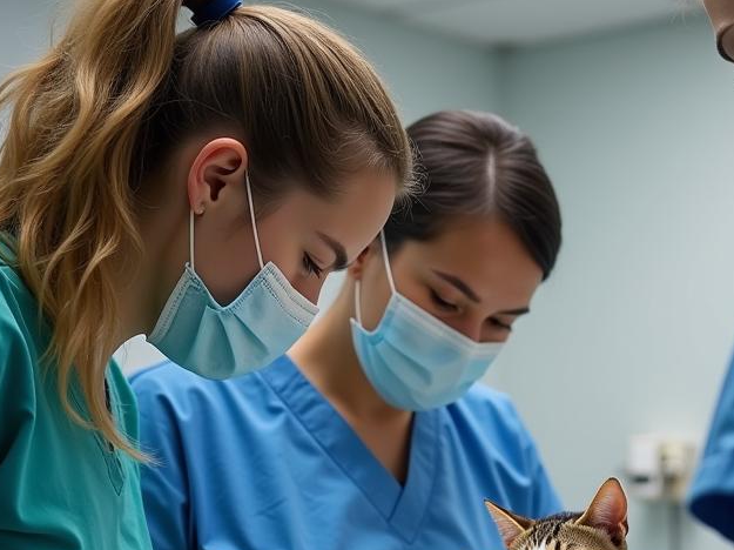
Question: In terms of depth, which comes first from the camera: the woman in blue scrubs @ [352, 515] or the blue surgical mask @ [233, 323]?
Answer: blue surgical mask

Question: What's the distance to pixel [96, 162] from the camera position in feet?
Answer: 4.4

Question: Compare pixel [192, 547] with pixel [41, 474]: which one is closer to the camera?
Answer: pixel [41, 474]

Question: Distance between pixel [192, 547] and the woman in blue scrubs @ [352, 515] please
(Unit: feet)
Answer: 0.5

